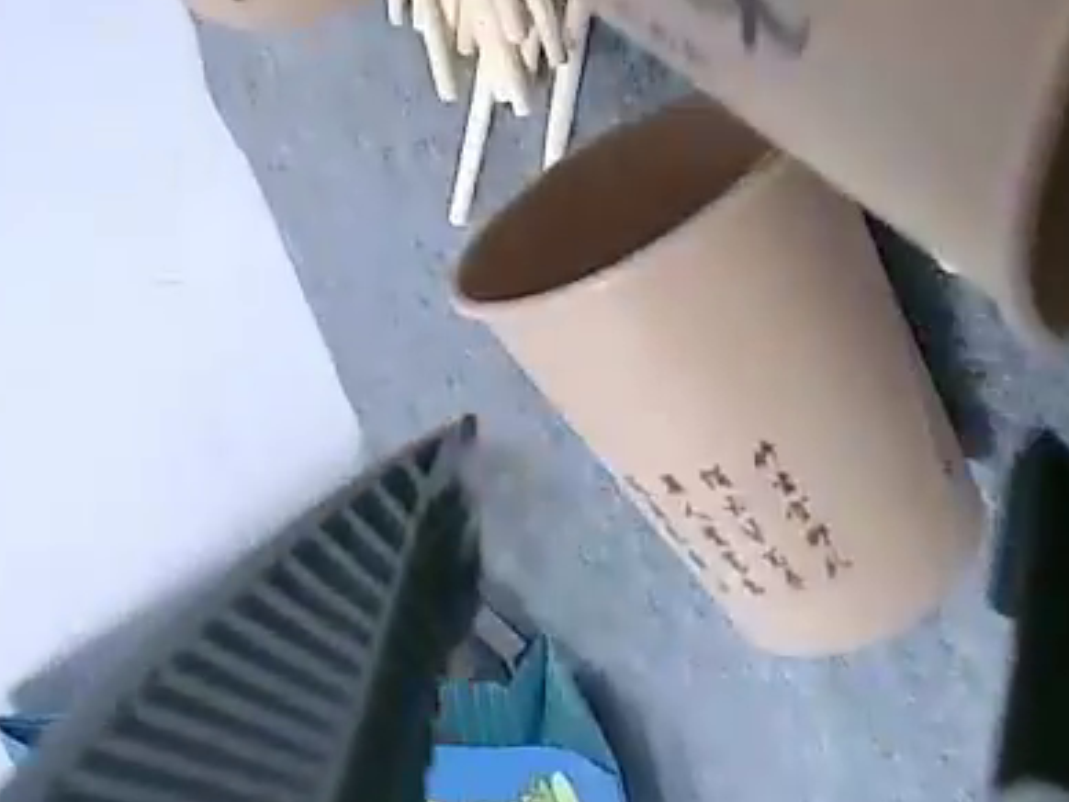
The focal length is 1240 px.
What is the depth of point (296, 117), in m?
0.459
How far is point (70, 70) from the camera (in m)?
0.484
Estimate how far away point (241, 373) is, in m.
0.567
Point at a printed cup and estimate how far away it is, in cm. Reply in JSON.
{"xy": [731, 406], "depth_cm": 19.7}
